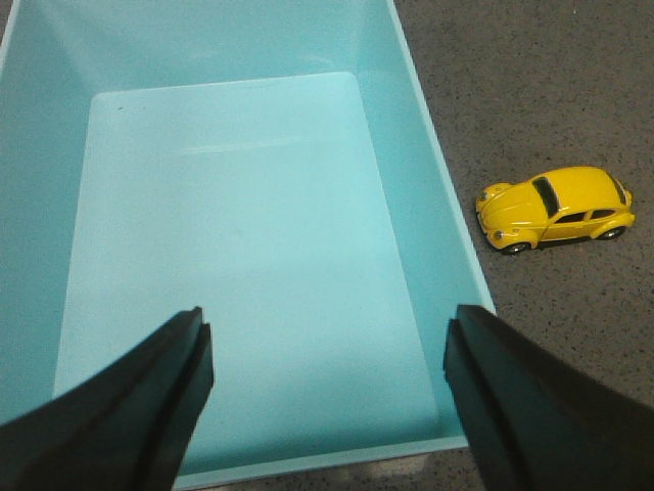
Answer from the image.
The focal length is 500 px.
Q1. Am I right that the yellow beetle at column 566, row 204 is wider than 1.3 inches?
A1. Yes

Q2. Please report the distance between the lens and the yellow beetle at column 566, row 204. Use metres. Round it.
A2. Approx. 0.32 metres

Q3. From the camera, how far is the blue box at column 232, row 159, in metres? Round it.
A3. Approx. 0.38 metres

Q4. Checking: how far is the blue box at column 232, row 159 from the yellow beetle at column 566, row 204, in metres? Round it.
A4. Approx. 0.23 metres

